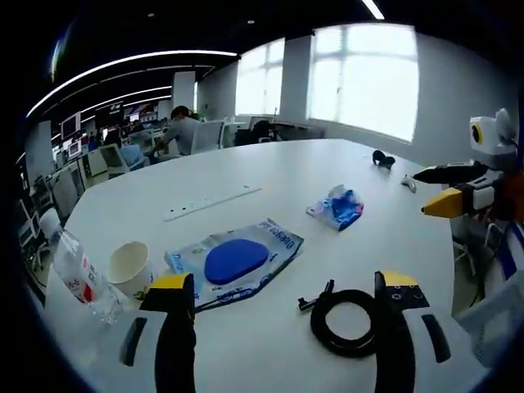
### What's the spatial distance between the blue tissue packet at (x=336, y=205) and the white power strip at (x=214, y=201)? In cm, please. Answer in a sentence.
The white power strip lies at a distance from the blue tissue packet of about 30.6 cm.

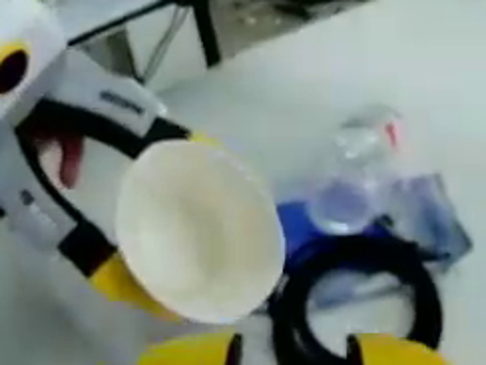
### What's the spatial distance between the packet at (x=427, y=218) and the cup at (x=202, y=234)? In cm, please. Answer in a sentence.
The cup lies at a distance from the packet of about 17.0 cm.

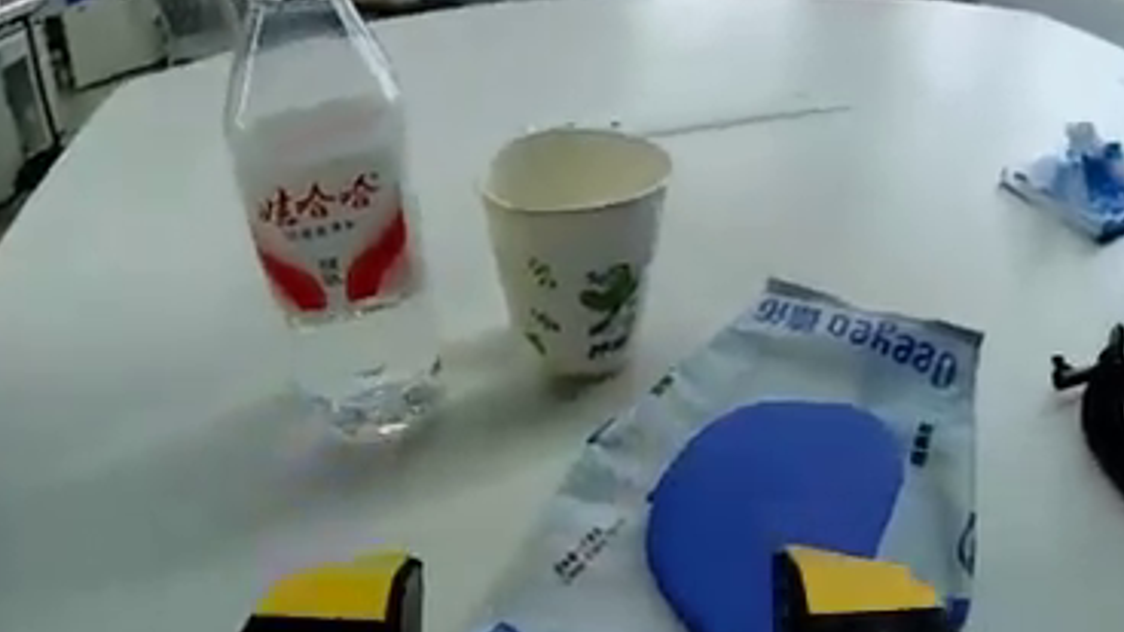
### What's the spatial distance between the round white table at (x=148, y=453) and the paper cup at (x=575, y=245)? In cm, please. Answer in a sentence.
The paper cup lies at a distance from the round white table of about 19.2 cm.

